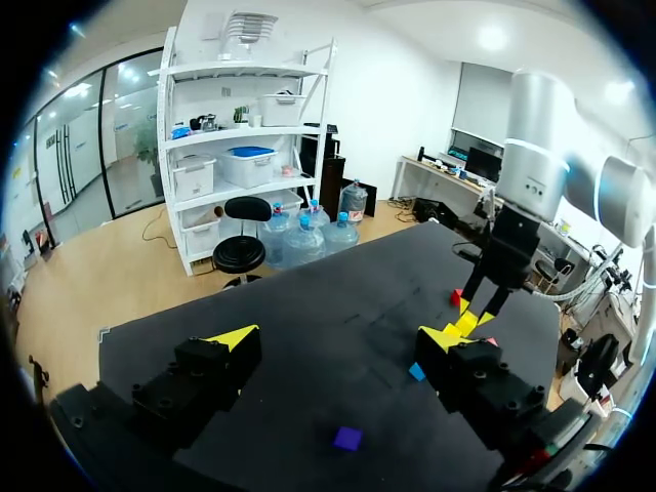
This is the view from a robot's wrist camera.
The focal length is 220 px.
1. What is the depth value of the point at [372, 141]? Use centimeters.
219.1 cm
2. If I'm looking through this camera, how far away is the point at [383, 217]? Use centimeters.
245.6 cm
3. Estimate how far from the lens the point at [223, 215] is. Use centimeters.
143.8 cm
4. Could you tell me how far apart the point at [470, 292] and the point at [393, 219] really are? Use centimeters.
225.2 cm
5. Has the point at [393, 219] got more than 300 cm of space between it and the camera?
No
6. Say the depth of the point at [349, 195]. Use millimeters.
2094 mm
